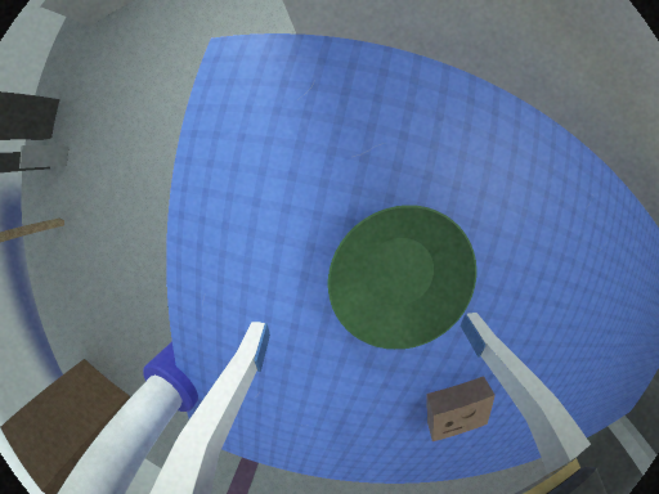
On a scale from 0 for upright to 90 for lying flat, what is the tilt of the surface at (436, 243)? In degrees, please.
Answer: 49
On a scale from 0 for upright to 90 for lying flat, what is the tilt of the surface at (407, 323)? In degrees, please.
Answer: 47
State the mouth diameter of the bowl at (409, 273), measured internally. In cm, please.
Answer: 11
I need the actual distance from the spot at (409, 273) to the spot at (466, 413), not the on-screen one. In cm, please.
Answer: 18
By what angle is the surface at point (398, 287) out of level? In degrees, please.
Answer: 0
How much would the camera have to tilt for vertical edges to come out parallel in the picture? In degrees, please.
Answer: 76
